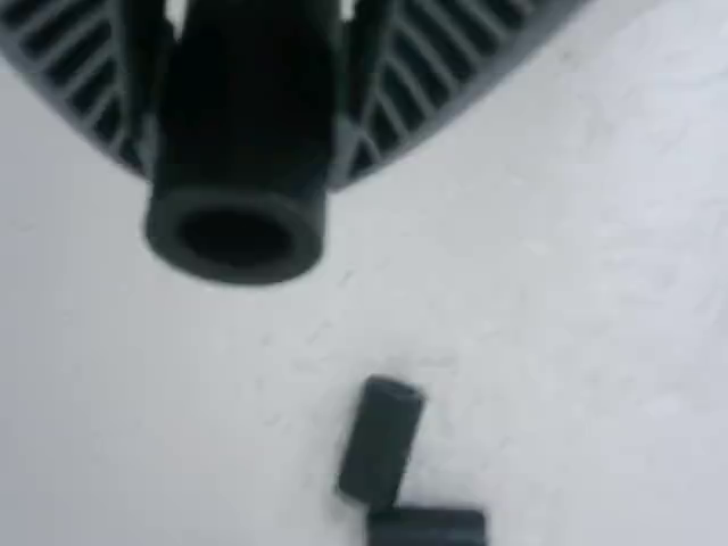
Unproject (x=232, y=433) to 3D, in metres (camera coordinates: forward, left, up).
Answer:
(0.281, 0.068, -0.092)

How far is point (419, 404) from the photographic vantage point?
0.254 metres

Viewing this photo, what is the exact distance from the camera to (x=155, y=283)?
30.0cm

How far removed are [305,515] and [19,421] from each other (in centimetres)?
17.0

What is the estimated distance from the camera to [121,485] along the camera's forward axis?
281 millimetres

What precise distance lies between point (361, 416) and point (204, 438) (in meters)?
0.091

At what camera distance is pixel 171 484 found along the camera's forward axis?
0.279 meters

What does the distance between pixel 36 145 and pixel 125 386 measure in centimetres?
15.9

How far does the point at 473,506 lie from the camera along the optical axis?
263mm

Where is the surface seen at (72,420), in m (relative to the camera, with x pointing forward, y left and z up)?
(0.290, 0.159, -0.087)

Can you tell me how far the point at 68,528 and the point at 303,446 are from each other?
0.441 feet

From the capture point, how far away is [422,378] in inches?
10.94

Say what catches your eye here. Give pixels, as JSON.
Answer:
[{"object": "black sleeve", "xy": [233, 233]}]

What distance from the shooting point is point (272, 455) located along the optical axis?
0.910 feet

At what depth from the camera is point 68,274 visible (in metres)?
0.305
